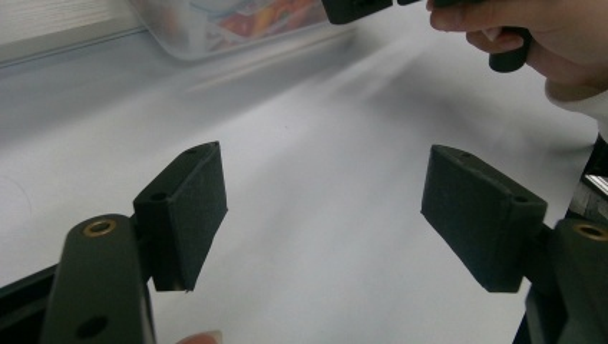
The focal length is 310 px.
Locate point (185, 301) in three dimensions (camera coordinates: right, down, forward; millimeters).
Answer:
(-52, 57, 137)

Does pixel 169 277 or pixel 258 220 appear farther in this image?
pixel 258 220

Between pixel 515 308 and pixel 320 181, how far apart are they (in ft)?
0.468

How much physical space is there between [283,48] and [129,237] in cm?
20.7

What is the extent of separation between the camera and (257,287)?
0.150 metres

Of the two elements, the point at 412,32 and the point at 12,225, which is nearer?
the point at 12,225

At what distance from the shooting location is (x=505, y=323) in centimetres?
18.2

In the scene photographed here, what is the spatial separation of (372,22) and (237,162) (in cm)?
21.3

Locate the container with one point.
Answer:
[237,22]

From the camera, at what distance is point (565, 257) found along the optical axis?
2.45 inches

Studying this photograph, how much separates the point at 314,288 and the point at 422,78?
0.703 ft

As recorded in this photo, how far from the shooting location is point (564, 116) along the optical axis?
32.8 centimetres

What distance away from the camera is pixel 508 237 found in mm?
76

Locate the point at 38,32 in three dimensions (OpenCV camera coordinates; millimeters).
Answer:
(-141, -74, 164)

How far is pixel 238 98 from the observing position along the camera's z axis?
20.3cm

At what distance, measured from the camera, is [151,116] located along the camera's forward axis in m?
0.177

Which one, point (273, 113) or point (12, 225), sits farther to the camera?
point (273, 113)

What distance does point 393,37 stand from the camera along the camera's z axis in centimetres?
29.8
